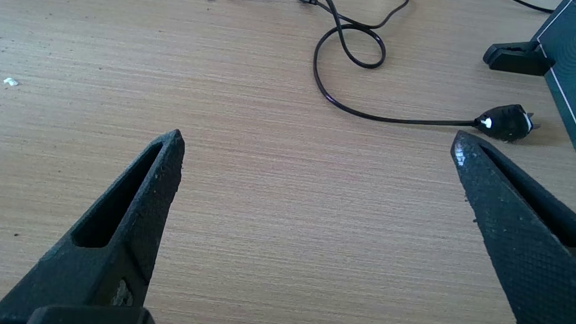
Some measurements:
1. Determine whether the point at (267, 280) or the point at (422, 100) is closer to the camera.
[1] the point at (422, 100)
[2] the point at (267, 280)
2
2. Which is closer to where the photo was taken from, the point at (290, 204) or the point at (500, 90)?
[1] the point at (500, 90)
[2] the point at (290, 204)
2
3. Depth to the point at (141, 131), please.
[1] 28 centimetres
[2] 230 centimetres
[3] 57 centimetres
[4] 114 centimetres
1
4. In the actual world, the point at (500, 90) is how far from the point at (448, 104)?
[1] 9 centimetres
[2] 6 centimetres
2
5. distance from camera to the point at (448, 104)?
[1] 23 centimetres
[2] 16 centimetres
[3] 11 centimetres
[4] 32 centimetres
4
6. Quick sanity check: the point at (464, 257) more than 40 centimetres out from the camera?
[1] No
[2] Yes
1
